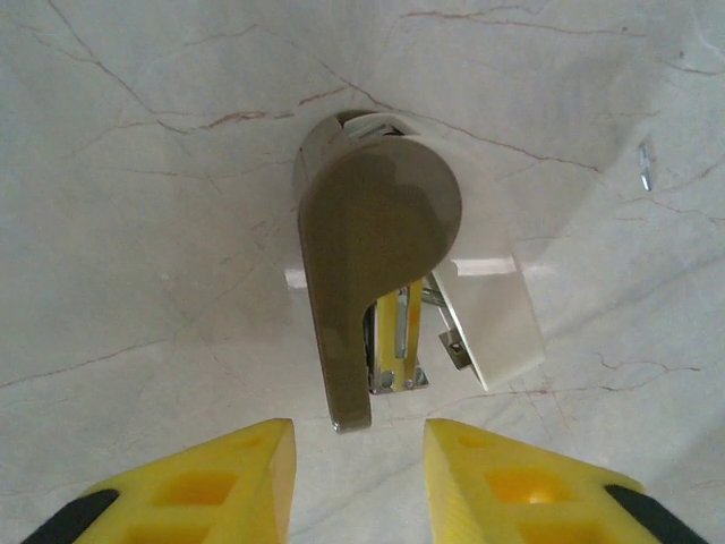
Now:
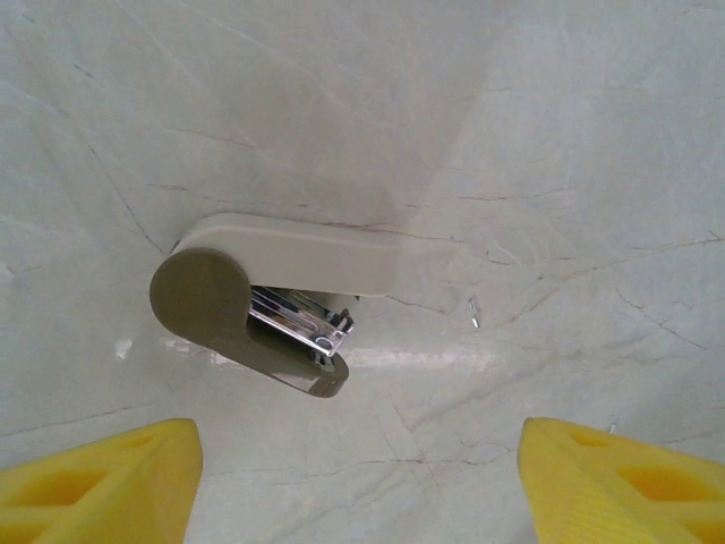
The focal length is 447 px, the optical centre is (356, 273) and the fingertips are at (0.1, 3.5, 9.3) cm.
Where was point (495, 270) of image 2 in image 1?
[691, 87]
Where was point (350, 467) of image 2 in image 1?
[449, 405]
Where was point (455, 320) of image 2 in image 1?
[614, 180]
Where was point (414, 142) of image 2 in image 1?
out of view
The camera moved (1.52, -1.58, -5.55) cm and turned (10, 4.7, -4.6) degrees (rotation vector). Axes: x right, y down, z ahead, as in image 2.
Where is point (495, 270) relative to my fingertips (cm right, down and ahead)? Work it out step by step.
Same point in image 1: (691, 87)
Lens distortion: small
Corrected for the turn = (691, 87) rotated by (-10, -4.7, 4.6) degrees = (632, 203)
Shift in x = 632 - 495 = 137 px
Pixels from centre = 632 - 356 = 276 px
Depth = (focal length × move right - pixels from centre × move ahead) / shift = (447 × 1.52 - 276 × (-5.55)) / 137 = (679.44 - (-1531.8)) / 137 = 2211.24 / 137 = 16.1 cm
Right of the camera = (x - centre x) × depth / focal length = (495 - 356) × 16.1 / 447 = 5.0 cm
Down from the camera = (y - centre y) × depth / focal length = (270 - 273) × 16.1 / 447 = -0.1 cm
From the fingertips = (right, down, depth) - fingertips = (5.0, -0.1, 16.1) - (0.1, 3.5, 9.3) = (4.9, -3.6, 6.8) cm
Between the fingers? no
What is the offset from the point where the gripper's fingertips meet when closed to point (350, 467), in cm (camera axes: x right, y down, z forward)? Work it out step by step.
Same point in image 1: (449, 405)
Lens distortion: small
Corrected for the turn = (449, 405) rotated by (-10, -4.7, 4.6) degrees = (402, 499)
Shift in x = 402 - 350 = 52 px
Pixels from centre = 402 - 356 = 46 px
Depth = (focal length × move right - pixels from centre × move ahead) / shift = (447 × 1.52 - 46 × (-5.55)) / 52 = (679.44 - (-255.3)) / 52 = 934.74 / 52 = 18.0 cm
Right of the camera = (x - centre x) × depth / focal length = (350 - 356) × 18.0 / 447 = -0.2 cm
Down from the camera = (y - centre y) × depth / focal length = (467 - 273) × 18.0 / 447 = 7.8 cm
From the fingertips = (right, down, depth) - fingertips = (-0.2, 7.8, 18.0) - (0.1, 3.5, 9.3) = (-0.3, 4.3, 8.7) cm
Between the fingers? no
